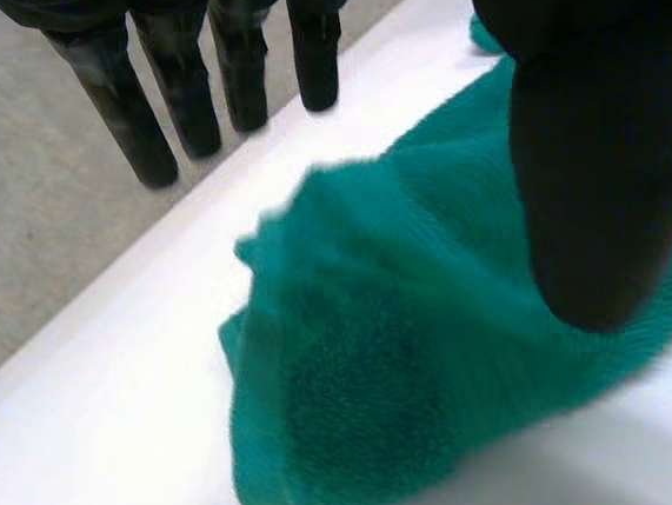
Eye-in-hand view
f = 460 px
<question>what depth is the surface at column 34, row 186 at
(Unit: mm)</question>
<answer>603mm</answer>
<question>Depth comparison between the surface at column 104, row 321 and the surface at column 227, row 128: which is farther?</question>
<answer>the surface at column 227, row 128</answer>
<question>distance from camera to the surface at column 118, row 422? (Unit: mm)</question>
<answer>298mm</answer>
<question>The surface at column 34, row 186 and the surface at column 74, row 93: distance? (Unit: mm)</question>
<answer>136mm</answer>
<question>Is the surface at column 179, row 439 farther from the camera than the surface at column 74, row 93, or is it the other way around?</question>
<answer>the surface at column 74, row 93</answer>
<question>depth from camera for the surface at column 444, row 59
(Unit: mm)</question>
<answer>458mm</answer>
